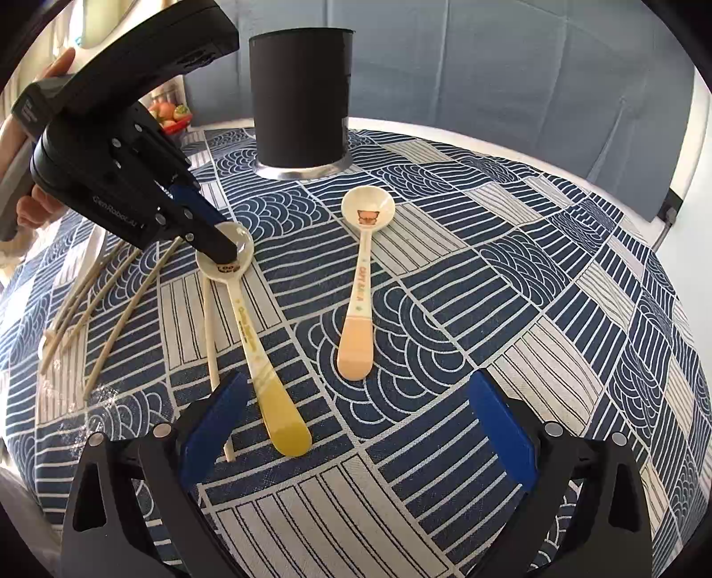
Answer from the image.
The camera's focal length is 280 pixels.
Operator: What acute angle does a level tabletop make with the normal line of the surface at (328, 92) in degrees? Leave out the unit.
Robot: 1
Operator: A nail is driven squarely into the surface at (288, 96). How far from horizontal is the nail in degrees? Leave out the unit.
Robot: 1
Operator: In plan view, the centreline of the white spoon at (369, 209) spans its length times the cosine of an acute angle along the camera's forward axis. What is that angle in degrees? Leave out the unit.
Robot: 4
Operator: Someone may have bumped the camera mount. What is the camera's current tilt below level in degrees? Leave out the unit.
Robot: 48
